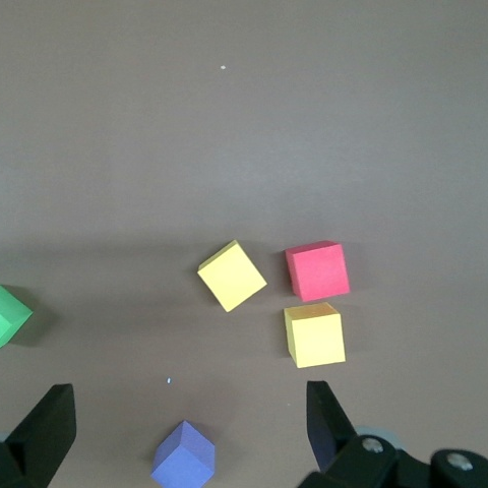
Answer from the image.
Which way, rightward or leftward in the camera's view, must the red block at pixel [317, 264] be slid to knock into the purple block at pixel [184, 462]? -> leftward
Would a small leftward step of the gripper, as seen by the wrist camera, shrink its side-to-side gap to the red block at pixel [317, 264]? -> no
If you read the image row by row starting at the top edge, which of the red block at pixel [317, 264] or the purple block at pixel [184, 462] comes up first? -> the red block
